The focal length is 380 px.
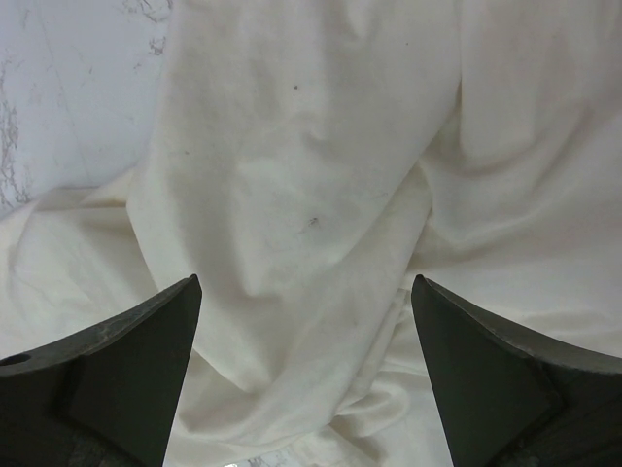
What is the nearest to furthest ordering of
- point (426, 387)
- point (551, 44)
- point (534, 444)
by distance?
point (534, 444), point (551, 44), point (426, 387)

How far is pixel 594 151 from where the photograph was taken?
0.191 meters

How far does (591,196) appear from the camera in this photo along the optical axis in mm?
195

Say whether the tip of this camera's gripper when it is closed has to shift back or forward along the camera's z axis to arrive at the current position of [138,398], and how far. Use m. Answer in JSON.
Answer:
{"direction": "back", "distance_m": 0.052}

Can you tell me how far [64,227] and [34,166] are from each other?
8.9 cm

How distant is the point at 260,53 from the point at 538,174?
16.6cm

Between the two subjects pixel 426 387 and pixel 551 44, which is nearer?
pixel 551 44

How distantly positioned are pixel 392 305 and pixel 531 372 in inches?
6.50

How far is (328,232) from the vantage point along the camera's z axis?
221 millimetres

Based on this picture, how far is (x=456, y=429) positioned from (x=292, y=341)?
13.2 centimetres

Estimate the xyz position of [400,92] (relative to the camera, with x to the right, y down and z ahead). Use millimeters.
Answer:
(51, -78, 210)

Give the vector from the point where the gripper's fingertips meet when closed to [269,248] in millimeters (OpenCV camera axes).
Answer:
(-21, -13, 72)

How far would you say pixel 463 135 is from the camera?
8.10 inches

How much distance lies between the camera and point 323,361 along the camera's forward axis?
0.216m

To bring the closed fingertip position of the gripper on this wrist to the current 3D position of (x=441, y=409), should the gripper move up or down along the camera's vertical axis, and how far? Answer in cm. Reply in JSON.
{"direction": "down", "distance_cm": 3.4}

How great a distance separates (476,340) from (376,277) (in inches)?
5.47

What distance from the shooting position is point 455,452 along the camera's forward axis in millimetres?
109

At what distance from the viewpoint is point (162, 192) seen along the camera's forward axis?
0.207 m

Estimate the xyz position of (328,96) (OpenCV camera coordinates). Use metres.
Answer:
(0.011, -0.079, 0.218)

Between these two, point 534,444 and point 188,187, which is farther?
point 188,187

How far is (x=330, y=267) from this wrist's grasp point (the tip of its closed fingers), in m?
0.085

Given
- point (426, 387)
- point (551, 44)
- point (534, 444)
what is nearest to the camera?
point (534, 444)

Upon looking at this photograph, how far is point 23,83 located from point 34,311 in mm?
182

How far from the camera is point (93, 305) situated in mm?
297

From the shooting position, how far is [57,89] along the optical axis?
0.877 feet

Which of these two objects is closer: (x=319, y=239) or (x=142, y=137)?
(x=319, y=239)

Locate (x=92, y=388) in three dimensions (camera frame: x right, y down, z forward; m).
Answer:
(-0.044, 0.031, 0.077)
